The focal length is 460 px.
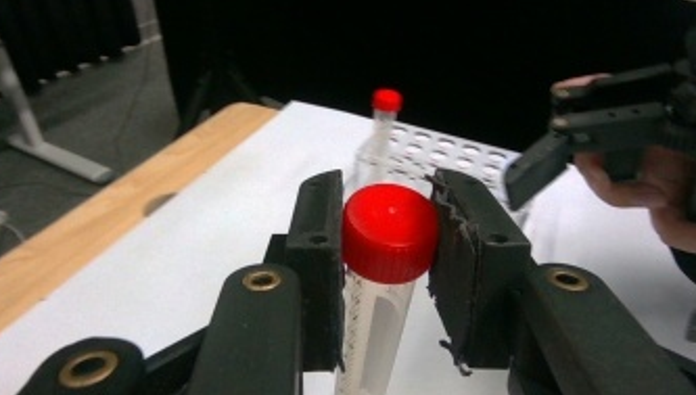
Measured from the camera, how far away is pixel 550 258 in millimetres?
411

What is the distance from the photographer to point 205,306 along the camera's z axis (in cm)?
35.5

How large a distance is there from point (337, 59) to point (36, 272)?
0.988 m

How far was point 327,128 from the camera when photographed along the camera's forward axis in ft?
1.920

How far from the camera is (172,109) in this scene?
6.377 feet

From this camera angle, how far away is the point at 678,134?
20.8 cm

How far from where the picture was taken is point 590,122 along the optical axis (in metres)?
0.221

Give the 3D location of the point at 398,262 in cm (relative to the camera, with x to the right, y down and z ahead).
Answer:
(1.0, 1.3, 9.4)

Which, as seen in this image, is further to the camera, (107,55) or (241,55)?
(107,55)

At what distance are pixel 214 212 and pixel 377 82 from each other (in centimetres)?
85.1

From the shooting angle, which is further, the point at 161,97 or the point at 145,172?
the point at 161,97

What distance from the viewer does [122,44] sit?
2.384m

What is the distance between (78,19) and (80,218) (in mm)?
2110

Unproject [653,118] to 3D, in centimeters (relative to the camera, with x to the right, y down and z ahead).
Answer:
(14.3, -3.7, 21.2)

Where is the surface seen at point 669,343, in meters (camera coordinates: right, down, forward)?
(0.243, 0.110, 0.342)

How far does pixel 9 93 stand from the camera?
4.793ft

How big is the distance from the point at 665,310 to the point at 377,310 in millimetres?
371

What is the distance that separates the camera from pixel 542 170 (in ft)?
0.761

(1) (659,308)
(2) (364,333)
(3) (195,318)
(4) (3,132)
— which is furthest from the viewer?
(4) (3,132)

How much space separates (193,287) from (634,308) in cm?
35.9

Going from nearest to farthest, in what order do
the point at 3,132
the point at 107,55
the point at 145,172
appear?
1. the point at 145,172
2. the point at 3,132
3. the point at 107,55

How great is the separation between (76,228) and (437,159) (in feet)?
1.177

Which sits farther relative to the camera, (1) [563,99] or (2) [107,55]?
(2) [107,55]
